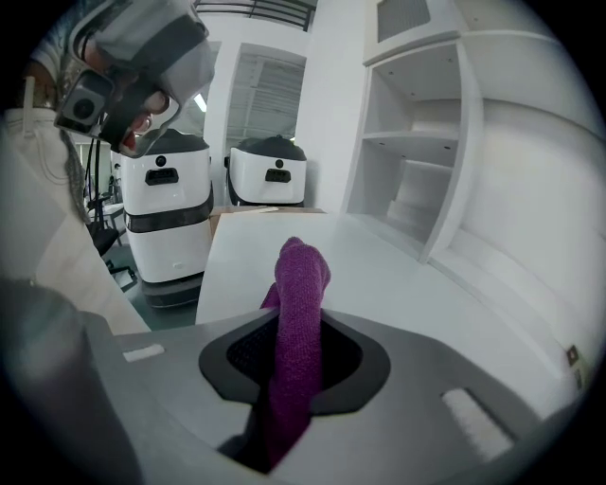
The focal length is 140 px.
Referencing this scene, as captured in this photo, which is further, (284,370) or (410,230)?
(410,230)

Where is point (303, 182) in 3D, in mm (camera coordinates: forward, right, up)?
(981, 16, 393)

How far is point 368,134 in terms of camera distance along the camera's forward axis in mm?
323

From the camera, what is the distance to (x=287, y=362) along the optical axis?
64 mm

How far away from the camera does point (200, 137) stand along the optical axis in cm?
60.6

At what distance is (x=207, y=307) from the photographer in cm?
11.3

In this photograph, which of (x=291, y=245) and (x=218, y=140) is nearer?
(x=291, y=245)

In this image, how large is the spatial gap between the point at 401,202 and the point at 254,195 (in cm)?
76.7

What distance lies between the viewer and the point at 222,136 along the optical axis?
44.92 inches

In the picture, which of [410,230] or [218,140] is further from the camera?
[218,140]

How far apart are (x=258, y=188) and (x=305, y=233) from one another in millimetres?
664

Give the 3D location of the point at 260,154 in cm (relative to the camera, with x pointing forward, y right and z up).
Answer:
(75.0, -23.4, 48.0)

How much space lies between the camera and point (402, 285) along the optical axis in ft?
0.588

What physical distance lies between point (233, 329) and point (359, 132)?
50.4cm

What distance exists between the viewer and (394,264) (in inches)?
8.97

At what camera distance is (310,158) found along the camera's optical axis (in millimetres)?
1158

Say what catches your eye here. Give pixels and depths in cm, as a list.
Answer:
- purple cloth [297, 322]: 7.5 cm

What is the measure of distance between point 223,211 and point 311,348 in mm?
646
